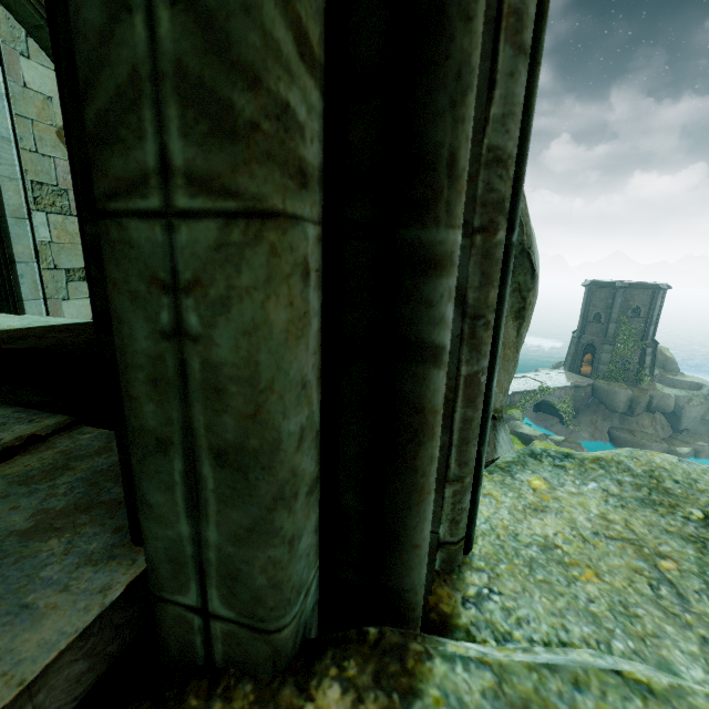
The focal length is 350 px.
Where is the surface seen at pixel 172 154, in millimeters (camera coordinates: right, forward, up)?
(-226, 439, 247)

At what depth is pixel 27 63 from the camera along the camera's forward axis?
7.92 m

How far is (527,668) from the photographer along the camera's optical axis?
2.06ft

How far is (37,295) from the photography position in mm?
8492

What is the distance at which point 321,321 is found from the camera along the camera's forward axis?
612 millimetres

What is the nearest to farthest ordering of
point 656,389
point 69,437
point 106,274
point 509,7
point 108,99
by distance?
point 108,99 < point 106,274 < point 509,7 < point 69,437 < point 656,389

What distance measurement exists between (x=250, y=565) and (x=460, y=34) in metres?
0.82

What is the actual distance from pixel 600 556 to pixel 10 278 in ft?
36.9

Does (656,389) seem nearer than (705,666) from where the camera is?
No

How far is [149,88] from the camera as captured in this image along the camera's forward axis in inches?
16.8

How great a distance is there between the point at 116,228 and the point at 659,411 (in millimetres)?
44943

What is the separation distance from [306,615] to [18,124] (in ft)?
38.5

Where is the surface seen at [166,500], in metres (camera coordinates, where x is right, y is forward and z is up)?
(-0.31, 0.58, -0.24)

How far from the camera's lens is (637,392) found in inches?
1330

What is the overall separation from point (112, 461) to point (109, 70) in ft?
3.87

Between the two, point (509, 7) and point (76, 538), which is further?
point (76, 538)

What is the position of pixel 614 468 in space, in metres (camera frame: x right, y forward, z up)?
(0.99, 1.36, -0.43)

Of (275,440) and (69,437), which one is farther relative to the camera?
(69,437)

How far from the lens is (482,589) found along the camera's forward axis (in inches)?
35.7

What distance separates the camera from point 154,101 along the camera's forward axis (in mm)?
429

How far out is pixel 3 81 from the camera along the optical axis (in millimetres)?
7539

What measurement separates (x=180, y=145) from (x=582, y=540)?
1.37 meters

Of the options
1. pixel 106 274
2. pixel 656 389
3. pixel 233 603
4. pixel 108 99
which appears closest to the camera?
pixel 108 99
